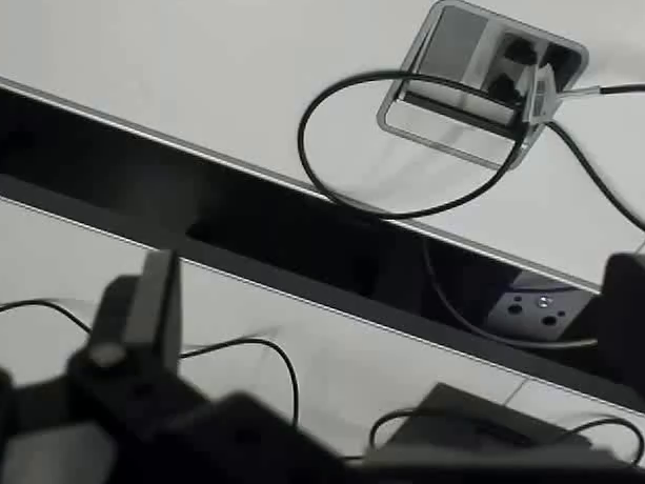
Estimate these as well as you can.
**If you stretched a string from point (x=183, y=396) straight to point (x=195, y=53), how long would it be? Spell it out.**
Seventy-two centimetres.

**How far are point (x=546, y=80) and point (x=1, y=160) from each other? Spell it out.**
Sixty-one centimetres.

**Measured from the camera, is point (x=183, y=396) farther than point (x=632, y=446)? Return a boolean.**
False

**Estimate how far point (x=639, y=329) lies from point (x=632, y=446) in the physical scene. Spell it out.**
One hundred three centimetres.

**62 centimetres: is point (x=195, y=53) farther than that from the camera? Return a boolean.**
True

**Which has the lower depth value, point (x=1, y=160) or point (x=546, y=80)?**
Point (x=546, y=80).

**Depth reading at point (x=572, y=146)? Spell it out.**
Eighty-two centimetres.

